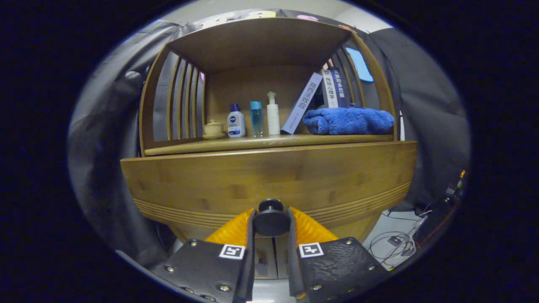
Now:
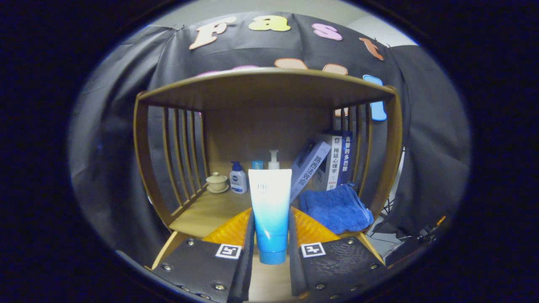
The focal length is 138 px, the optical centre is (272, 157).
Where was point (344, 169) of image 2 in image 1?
[341, 95]
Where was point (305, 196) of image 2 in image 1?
[308, 114]
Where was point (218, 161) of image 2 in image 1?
[216, 114]
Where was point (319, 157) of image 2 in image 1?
[314, 83]
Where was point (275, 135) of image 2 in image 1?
[271, 86]
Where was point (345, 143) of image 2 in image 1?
[335, 74]
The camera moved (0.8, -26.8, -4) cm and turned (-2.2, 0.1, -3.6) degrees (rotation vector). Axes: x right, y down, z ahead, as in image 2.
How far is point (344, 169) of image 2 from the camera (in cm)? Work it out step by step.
In image 1: (341, 95)
Lens distortion: too large to triangulate
Depth ~ 39.0 cm
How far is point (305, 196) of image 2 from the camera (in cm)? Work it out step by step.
In image 1: (308, 114)
Lens distortion: too large to triangulate
Depth ~ 38.0 cm
